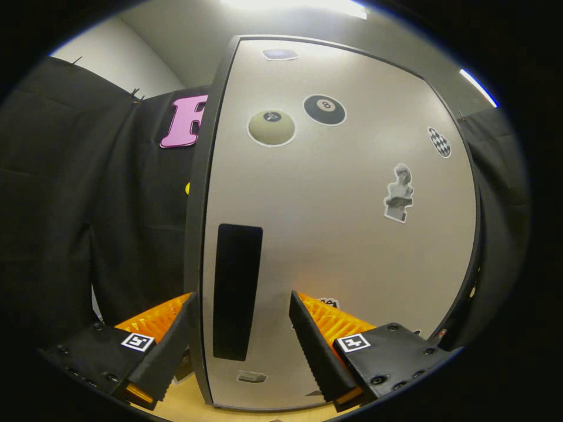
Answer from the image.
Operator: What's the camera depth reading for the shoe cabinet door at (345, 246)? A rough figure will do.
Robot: Around 15 centimeters.
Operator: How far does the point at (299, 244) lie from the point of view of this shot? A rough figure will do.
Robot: I'd estimate 15 centimeters.
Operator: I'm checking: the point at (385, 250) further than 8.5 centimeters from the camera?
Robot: yes
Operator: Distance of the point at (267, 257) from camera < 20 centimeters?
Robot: yes
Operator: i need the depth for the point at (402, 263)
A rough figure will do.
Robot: I'd estimate 15 centimeters.
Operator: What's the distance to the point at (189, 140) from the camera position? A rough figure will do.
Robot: About 61 centimeters from the camera.
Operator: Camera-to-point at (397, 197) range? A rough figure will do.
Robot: Looks like 15 centimeters.
